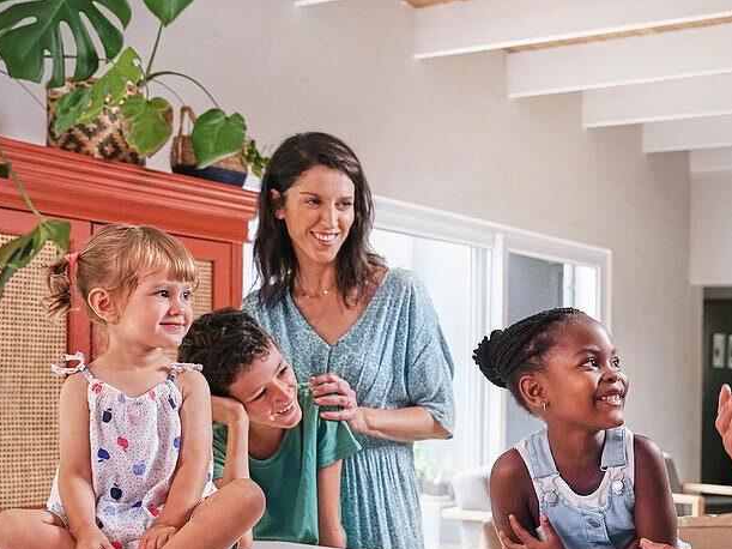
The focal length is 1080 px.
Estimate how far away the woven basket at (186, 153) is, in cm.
278.7
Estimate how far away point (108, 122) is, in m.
2.445
